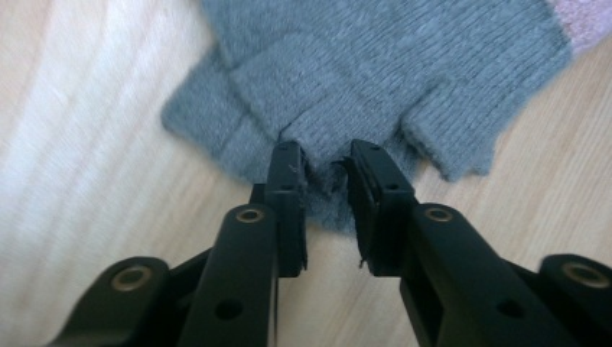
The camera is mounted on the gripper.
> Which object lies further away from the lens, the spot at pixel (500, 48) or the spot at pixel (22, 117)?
the spot at pixel (500, 48)
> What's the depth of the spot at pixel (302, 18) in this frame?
113 mm
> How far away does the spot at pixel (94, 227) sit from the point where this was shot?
102 mm
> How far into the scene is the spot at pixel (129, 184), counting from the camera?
104 mm
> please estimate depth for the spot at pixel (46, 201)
100 mm
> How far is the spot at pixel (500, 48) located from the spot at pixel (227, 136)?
112 mm
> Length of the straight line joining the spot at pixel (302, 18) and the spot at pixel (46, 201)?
105 mm
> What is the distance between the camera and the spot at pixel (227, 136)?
107 mm
